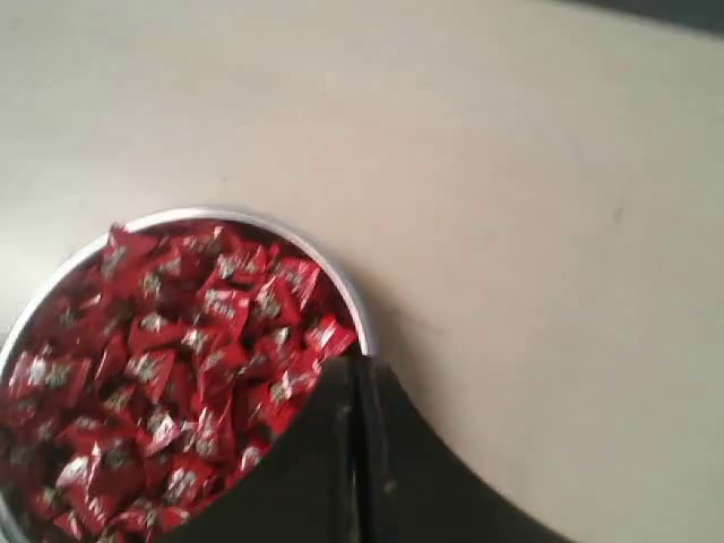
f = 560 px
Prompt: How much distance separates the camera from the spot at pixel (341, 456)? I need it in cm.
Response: Around 7.9 cm.

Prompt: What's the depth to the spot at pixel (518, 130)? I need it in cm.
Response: Around 39.7 cm.

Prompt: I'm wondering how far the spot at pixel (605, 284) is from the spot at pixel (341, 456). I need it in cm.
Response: Around 30.3 cm.

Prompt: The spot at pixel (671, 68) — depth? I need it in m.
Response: Around 0.400 m.

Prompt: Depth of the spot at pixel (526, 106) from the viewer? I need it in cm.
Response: Around 40.5 cm.

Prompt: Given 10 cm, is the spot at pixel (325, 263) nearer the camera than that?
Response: No.

